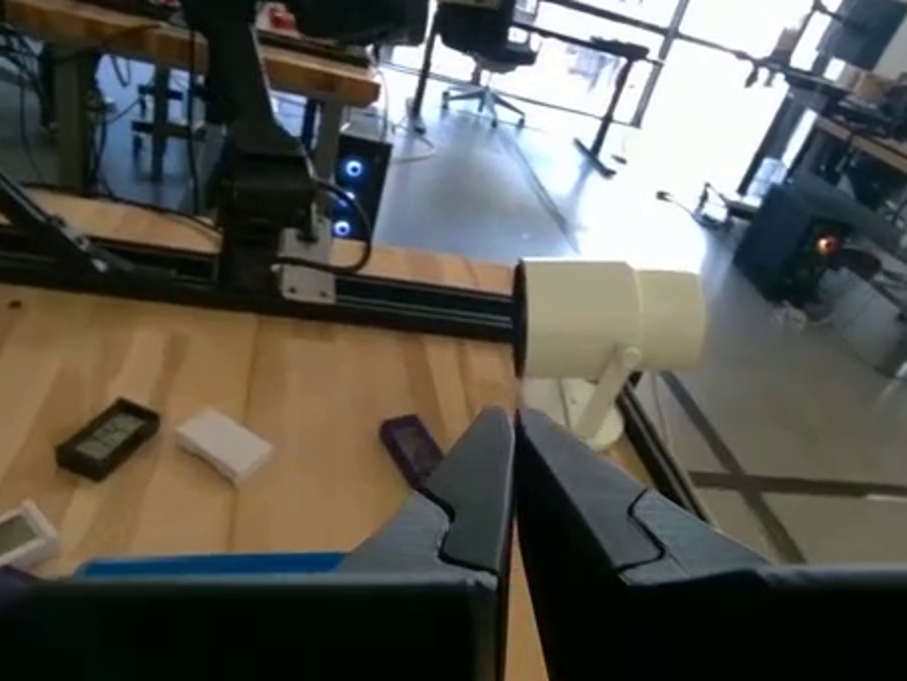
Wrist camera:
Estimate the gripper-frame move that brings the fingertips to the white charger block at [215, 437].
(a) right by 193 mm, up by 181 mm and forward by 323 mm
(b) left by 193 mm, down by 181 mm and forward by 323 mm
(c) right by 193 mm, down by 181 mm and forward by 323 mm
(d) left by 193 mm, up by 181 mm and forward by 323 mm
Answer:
(b)
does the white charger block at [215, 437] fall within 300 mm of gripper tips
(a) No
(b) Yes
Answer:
(a)
